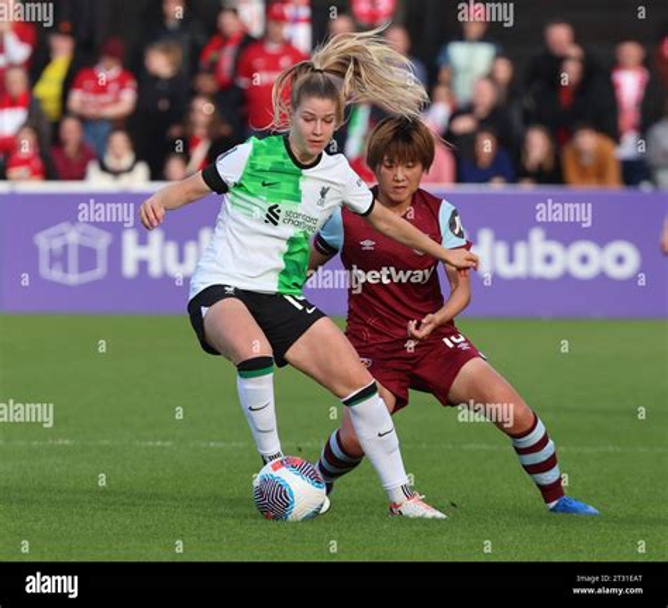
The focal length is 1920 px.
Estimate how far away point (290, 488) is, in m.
8.609
